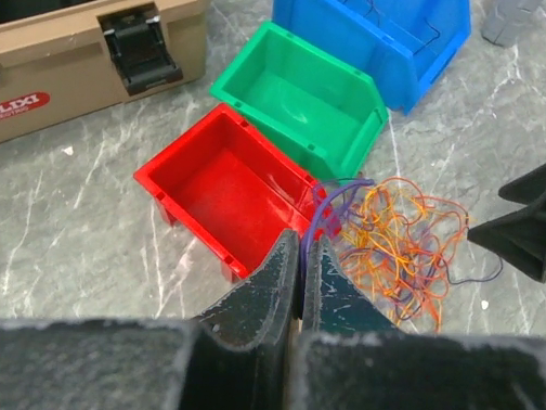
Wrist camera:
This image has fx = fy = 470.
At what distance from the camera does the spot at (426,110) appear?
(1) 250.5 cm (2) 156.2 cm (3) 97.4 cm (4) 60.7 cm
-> 4
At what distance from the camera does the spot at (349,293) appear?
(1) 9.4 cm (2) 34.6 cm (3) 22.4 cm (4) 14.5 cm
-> 1
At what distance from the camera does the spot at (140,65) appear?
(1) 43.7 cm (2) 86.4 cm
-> 1
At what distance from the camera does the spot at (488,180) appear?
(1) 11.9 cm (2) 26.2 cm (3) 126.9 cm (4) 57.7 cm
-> 4
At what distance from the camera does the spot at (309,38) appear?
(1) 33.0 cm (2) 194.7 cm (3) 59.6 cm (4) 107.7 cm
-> 3
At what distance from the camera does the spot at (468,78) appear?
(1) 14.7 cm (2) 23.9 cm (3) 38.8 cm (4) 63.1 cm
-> 4
